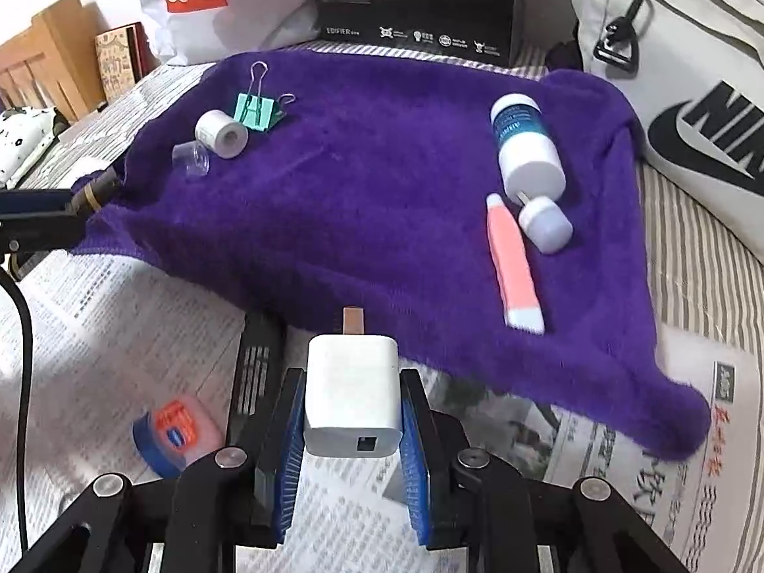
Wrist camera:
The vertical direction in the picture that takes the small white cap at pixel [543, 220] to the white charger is down.
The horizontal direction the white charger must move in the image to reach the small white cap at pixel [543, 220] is right.
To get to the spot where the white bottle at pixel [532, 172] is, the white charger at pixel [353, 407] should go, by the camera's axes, 96 millimetres to the right, 89 millimetres up and 96 millimetres forward.
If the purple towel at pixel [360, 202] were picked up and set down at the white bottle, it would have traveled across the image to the right.
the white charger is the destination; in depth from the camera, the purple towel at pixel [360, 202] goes closer
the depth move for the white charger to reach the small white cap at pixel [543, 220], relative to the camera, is farther
